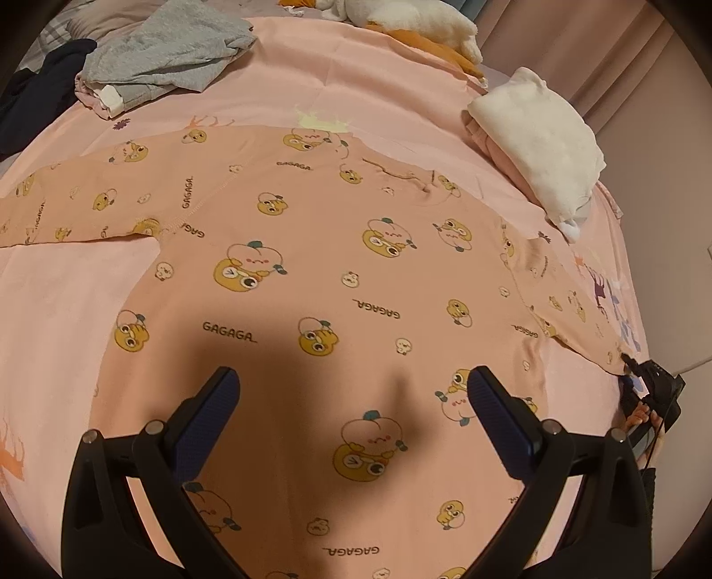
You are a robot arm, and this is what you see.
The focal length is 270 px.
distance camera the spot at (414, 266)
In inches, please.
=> 8.5 inches
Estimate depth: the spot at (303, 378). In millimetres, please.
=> 148 millimetres
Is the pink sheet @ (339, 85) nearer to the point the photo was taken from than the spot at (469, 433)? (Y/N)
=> N
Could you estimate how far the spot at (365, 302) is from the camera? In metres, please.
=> 0.186 metres
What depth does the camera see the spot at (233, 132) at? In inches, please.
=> 8.9 inches
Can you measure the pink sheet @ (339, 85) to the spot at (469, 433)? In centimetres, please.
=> 46.8 centimetres
